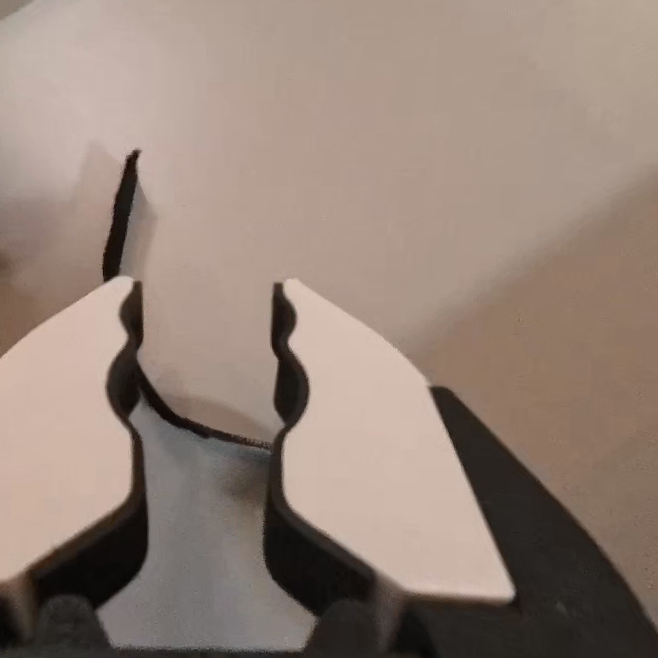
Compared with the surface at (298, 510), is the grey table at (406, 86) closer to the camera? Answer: no
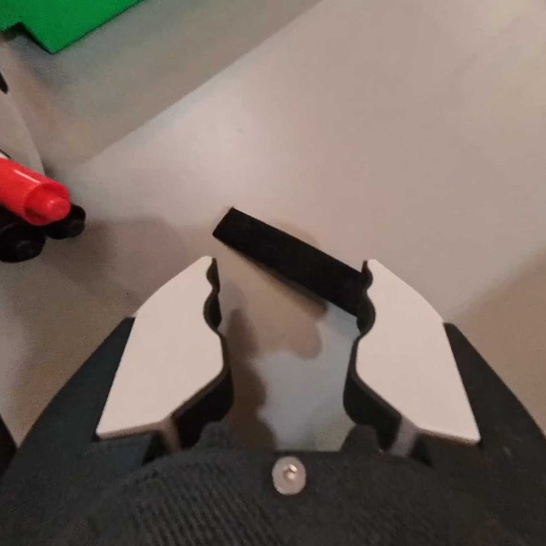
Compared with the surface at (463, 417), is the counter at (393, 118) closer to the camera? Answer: no
